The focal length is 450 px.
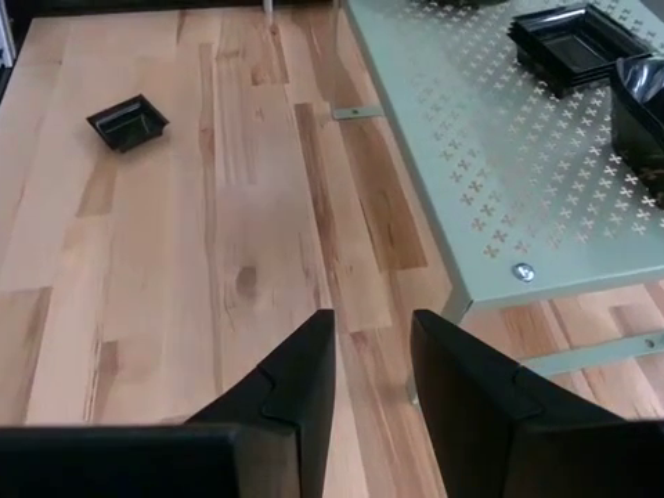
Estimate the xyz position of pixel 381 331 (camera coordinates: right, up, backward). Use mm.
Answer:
(38, -64, -348)

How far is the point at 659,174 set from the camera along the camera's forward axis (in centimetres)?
21.7

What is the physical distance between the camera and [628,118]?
8.76 inches

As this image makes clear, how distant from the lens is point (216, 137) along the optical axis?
1.532 ft

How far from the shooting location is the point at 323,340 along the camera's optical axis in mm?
85

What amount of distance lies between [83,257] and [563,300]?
40.3cm

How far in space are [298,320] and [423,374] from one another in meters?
0.265

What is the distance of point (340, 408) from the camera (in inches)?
12.31

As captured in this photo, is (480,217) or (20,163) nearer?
(480,217)

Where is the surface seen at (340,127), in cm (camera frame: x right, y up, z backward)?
(1.0, 13.0, -48.2)

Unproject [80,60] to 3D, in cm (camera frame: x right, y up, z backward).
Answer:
(-30.3, 22.8, -53.8)

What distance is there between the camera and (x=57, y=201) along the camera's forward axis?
411 millimetres

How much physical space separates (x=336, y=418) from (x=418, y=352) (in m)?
0.235

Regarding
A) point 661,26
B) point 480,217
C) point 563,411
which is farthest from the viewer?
point 661,26

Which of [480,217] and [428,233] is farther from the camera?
[428,233]

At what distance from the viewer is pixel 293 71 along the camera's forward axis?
538 millimetres

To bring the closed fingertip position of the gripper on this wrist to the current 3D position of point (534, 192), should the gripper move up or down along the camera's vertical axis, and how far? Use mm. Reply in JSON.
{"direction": "up", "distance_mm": 48}

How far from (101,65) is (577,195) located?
53.9 centimetres

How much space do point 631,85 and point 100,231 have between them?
1.324 feet

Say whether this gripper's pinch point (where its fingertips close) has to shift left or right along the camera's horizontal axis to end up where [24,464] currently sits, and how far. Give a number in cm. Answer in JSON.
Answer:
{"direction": "left", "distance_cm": 3.6}

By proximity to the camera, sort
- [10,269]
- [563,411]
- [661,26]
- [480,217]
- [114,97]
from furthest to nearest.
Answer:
[114,97]
[10,269]
[661,26]
[480,217]
[563,411]

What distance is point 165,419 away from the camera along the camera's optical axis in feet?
0.999

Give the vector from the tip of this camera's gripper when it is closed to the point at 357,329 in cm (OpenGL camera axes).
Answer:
(0.8, -4.4, -23.9)

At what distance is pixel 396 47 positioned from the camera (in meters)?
0.301

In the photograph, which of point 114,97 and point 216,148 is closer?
point 216,148

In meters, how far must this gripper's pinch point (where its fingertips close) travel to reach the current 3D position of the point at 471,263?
0.108

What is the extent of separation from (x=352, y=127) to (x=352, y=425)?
1.008 feet
